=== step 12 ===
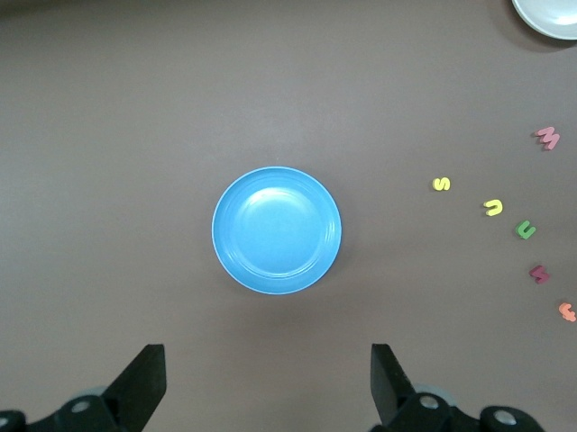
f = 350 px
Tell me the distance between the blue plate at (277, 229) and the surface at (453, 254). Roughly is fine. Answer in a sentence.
I'd say 0.28 m.
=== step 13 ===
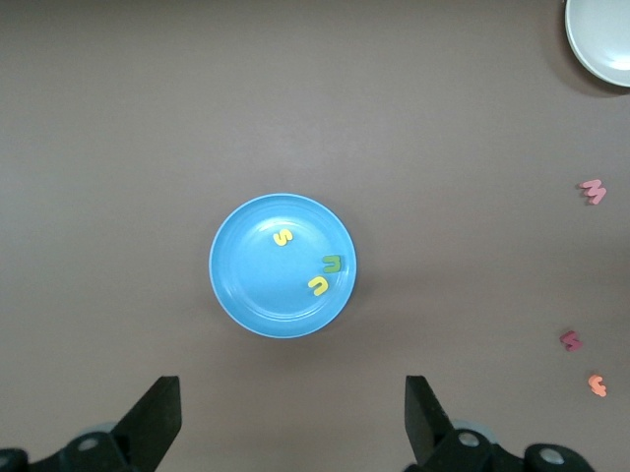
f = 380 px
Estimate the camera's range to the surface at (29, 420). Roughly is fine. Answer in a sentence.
The depth is 0.55 m.
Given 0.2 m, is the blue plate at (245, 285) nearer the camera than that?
no
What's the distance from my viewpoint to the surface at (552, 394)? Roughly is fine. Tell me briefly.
0.56 m from the camera.
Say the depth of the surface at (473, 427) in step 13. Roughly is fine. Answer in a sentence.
The camera is 0.56 m from the surface at (473, 427) in step 13.
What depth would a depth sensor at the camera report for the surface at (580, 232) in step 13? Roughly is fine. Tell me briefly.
Depth: 0.54 m.
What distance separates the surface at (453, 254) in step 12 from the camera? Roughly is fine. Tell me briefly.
0.56 m or so.
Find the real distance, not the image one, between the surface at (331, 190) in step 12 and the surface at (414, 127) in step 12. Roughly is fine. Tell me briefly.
Looks like 0.16 m.
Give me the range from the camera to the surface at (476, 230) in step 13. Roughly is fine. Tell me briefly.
About 0.54 m from the camera.
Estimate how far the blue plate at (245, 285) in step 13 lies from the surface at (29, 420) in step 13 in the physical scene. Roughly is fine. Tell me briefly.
Approximately 0.38 m.
